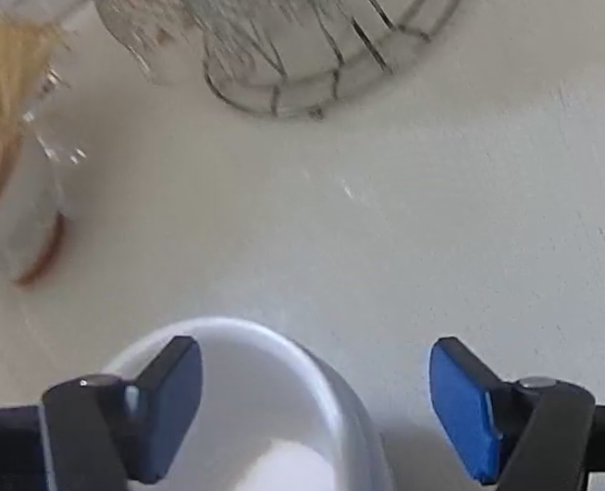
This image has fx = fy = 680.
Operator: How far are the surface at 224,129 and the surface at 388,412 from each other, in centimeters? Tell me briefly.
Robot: Straight-line distance, the surface at 224,129 to the surface at 388,412: 19.2 centimeters.
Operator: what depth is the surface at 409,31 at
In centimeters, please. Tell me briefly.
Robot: The surface at 409,31 is at a depth of 31.8 centimeters.
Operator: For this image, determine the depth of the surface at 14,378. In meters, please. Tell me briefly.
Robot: From the lens, the surface at 14,378 is about 0.362 meters away.
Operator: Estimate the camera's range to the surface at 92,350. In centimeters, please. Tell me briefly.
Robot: Relative to the camera, the surface at 92,350 sits at a depth of 33.9 centimeters.
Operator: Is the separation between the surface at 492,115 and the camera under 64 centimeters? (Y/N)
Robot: Y.
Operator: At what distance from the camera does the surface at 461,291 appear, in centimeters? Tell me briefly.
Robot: The estimated depth of the surface at 461,291 from the camera is 24.8 centimeters.
